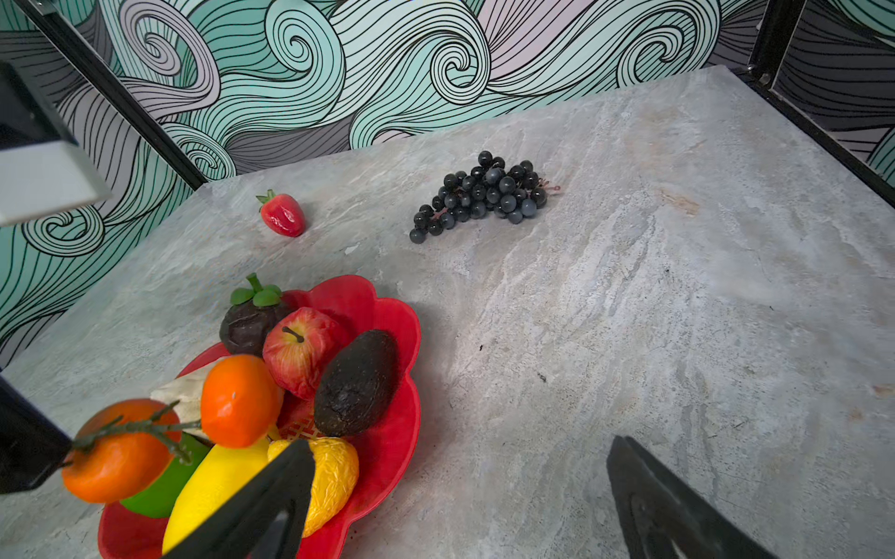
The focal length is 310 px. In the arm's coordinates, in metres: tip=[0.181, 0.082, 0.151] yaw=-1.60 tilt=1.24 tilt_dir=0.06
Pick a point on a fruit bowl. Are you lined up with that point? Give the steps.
Fruit bowl: pixel (132, 534)
Spot straight below the gripper: (515, 529)
Offset right in the image: about -0.263 m
Offset up in the image: about 0.003 m
Image right, in the arm's axes = (cos(yaw), sin(yaw)) = (cos(-1.60), sin(-1.60)) = (-0.029, -1.000)
Image up, in the arm's axes = (-sin(yaw), cos(yaw)) = (1.000, -0.029)
Move = offset right * image right + offset up * image up = -0.263 * (-0.029, -1.000) + 0.003 * (1.000, -0.029) = (0.011, 0.263) m
New position = tip + move = (0.181, 0.082) + (0.011, 0.263) = (0.192, 0.345) m
Distance to move = sqrt(0.011^2 + 0.263^2) = 0.263 m
Lined up (within 0.02 m)? 0.263 >= 0.02, so no
